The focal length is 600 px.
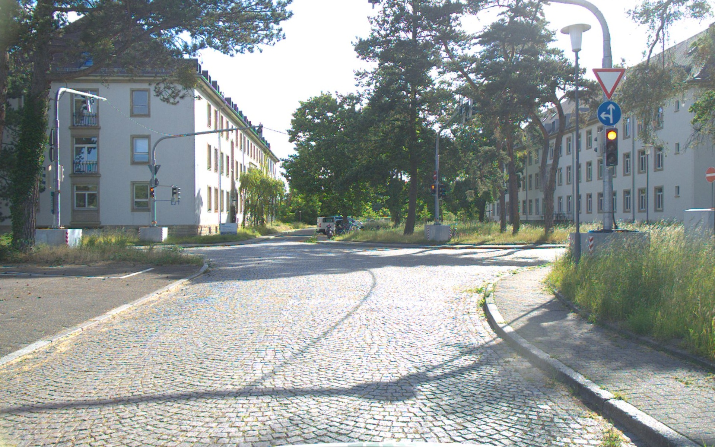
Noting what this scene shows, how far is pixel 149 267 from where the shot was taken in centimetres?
1858

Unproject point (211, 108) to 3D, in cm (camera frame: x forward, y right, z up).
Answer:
(5332, -1346, 939)

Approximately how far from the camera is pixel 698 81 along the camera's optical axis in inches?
629

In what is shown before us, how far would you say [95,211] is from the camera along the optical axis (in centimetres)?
4669

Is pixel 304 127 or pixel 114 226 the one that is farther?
pixel 304 127

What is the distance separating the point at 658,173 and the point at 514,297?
4929 cm

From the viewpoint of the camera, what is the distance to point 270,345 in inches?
284

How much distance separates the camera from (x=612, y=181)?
63.2 meters

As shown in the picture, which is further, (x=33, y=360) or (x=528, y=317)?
(x=528, y=317)

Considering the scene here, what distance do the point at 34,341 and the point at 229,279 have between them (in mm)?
7836

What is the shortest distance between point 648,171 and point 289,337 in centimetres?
5565

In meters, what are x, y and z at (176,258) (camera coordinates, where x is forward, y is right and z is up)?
(19.41, -6.04, -1.19)

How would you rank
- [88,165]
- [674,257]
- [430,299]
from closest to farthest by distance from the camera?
[674,257]
[430,299]
[88,165]

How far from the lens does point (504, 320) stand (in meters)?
8.93

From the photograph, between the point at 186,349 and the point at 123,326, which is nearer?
the point at 186,349

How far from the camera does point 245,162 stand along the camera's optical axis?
241 ft

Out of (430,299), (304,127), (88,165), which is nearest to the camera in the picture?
(430,299)

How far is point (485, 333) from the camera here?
8.48 meters

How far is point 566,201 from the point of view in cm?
7569

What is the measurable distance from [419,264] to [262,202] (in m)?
47.5

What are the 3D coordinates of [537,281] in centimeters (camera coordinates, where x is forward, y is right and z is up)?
(1437, 416, -140)

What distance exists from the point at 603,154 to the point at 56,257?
192 feet

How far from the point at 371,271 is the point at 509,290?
5804 millimetres
